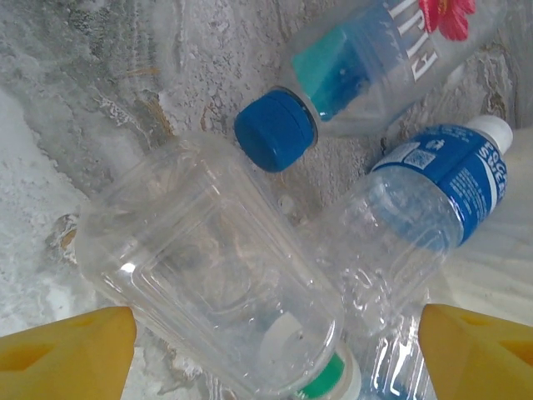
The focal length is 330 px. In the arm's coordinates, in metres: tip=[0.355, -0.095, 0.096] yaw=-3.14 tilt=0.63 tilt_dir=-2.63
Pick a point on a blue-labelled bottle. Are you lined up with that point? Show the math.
Blue-labelled bottle: pixel (356, 68)
Going straight down, the gripper lands at: (244, 298)
Offset right in the picture ≈ 0.056 m
Offset up in the picture ≈ 0.081 m
Picture right, in the arm's axes = (cos(yaw), sin(yaw)) = (cos(-3.14), sin(-3.14)) = (-1.000, -0.002)
Picture up, in the arm's axes = (-sin(yaw), cos(yaw)) = (0.002, -1.000)
Move = offset right · picture right + offset up · picture up = 0.056 · (-1.000, -0.002) + 0.081 · (0.002, -1.000) = (-0.056, -0.081) m
Goal = tip + move = (0.355, -0.095) + (-0.056, -0.081) = (0.299, -0.176) m
Length of the move = √((-0.056)² + (-0.081)²) = 0.098 m
Lined up (within 0.02 m)? 0.098 ≥ 0.02, so no
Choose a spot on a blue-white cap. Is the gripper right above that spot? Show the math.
Blue-white cap: pixel (275, 128)
Going straight down, the gripper lands at: (244, 298)
Offset right in the picture ≈ 0.024 m
Offset up in the picture ≈ 0.057 m
Picture right, in the arm's axes = (cos(yaw), sin(yaw)) = (cos(-3.14), sin(-3.14)) = (-1.000, -0.002)
Picture up, in the arm's axes = (-sin(yaw), cos(yaw)) = (0.002, -1.000)
Move = offset right · picture right + offset up · picture up = 0.024 · (-1.000, -0.002) + 0.057 · (0.002, -1.000) = (-0.024, -0.057) m
Goal = tip + move = (0.355, -0.095) + (-0.024, -0.057) = (0.331, -0.152) m
Length of the move = √((-0.024)² + (-0.057)²) = 0.062 m
Lined up (within 0.02 m)? 0.062 ≥ 0.02, so no
